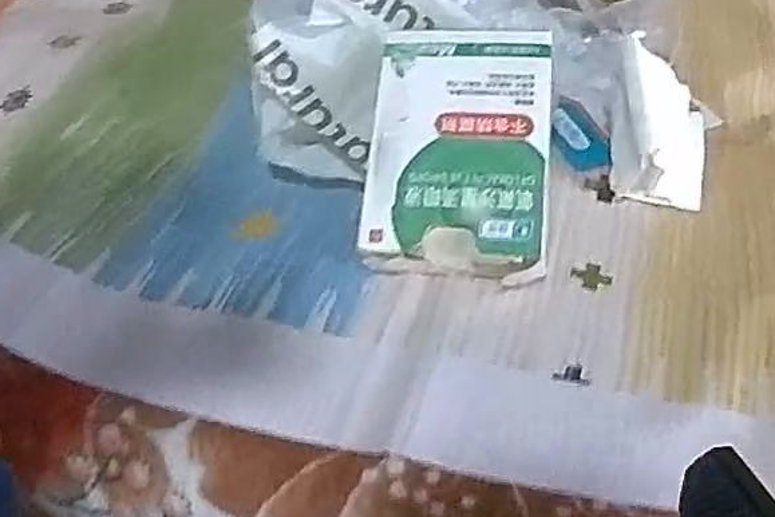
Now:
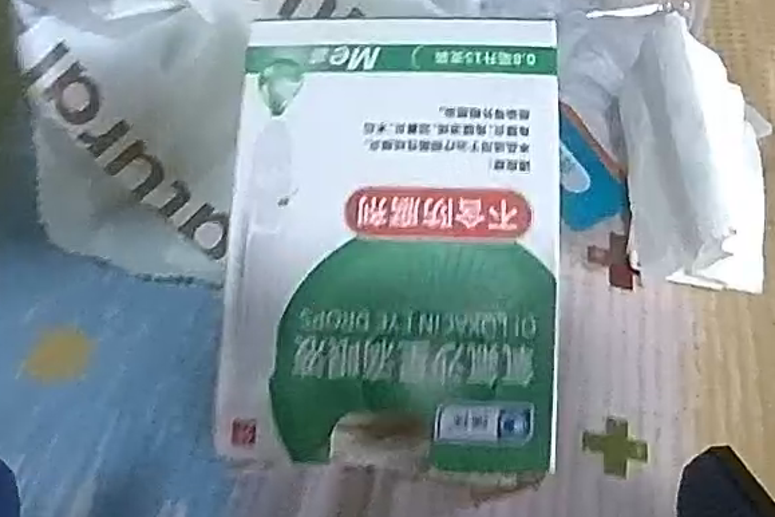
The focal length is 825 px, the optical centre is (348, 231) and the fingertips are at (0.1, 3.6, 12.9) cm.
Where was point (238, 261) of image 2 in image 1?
[375, 152]
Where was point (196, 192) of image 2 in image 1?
[350, 129]
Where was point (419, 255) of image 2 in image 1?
[474, 145]
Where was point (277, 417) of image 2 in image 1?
[394, 226]
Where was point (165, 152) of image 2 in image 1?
[333, 105]
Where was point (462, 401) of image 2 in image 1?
[494, 217]
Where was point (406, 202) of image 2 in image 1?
[467, 119]
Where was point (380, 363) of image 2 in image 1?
[451, 198]
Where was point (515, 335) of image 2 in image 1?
[523, 185]
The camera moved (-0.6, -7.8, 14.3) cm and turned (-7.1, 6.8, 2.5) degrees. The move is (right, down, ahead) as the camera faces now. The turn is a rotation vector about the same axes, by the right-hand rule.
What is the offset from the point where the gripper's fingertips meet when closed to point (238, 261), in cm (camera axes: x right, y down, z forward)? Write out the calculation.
Match in image 1: (375, 152)
Lens distortion: small
Without the rotation = (375, 152) rotated by (7.1, -6.8, -2.5) degrees = (271, 48)
Parallax in y = 48 - 261 = -213 px
Pixels from centre = 48 - 231 = -183 px
Depth = (focal length · move down - pixels from centre · move ahead) / parallax = (825 · (-7.8) - (-183) · 14.3) / (-213) = (-6435 - (-2616.9)) / (-213) = -3818.1 / (-213) = 17.9 cm
Right of the camera = (x - centre x) · depth / focal length = (238 - 348) · 17.9 / 825 = -2.4 cm
Down from the camera = (y - centre y) · depth / focal length = (261 - 231) · 17.9 / 825 = 0.7 cm
Offset = (right, down, depth) - fingertips = (-2.4, 0.7, 17.9) - (0.1, 3.6, 12.9) = (-2.5, -2.9, 5.0) cm
Between the fingers? no
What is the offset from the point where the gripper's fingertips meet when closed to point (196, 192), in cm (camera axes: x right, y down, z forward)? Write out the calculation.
Match in image 1: (350, 129)
Lens distortion: small
Without the rotation = (350, 129) rotated by (7.1, -6.8, -2.5) degrees = (244, 24)
Parallax in y = 24 - 192 = -168 px
Pixels from centre = 24 - 231 = -207 px
Depth = (focal length · move down - pixels from centre · move ahead) / parallax = (825 · (-7.8) - (-207) · 14.3) / (-168) = (-6435 - (-2960.1)) / (-168) = -3474.9 / (-168) = 20.7 cm
Right of the camera = (x - centre x) · depth / focal length = (196 - 348) · 20.7 / 825 = -3.8 cm
Down from the camera = (y - centre y) · depth / focal length = (192 - 231) · 20.7 / 825 = -1.0 cm
Offset = (right, down, depth) - fingertips = (-3.8, -1.0, 20.7) - (0.1, 3.6, 12.9) = (-3.9, -4.6, 7.8) cm
Between the fingers? no
